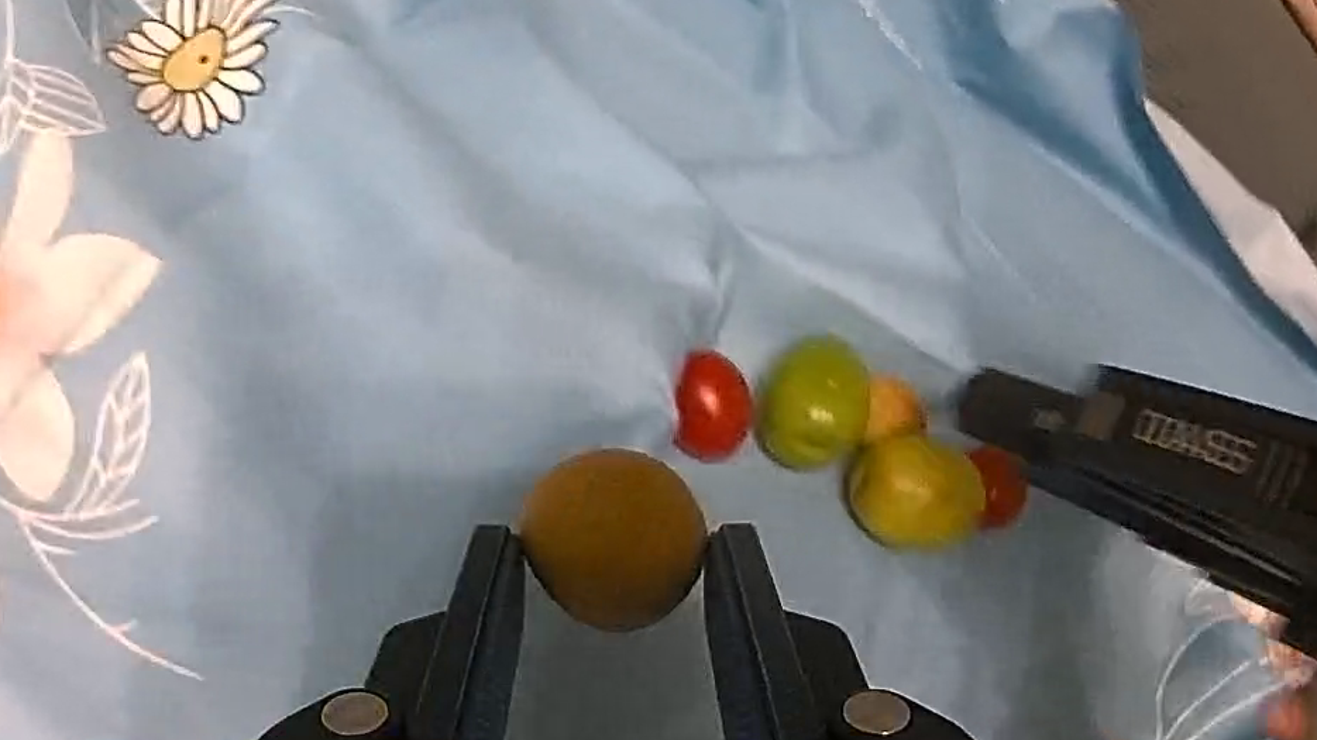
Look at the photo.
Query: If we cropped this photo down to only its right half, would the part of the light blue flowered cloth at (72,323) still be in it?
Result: no
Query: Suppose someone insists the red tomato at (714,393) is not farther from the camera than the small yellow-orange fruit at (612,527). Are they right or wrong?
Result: wrong
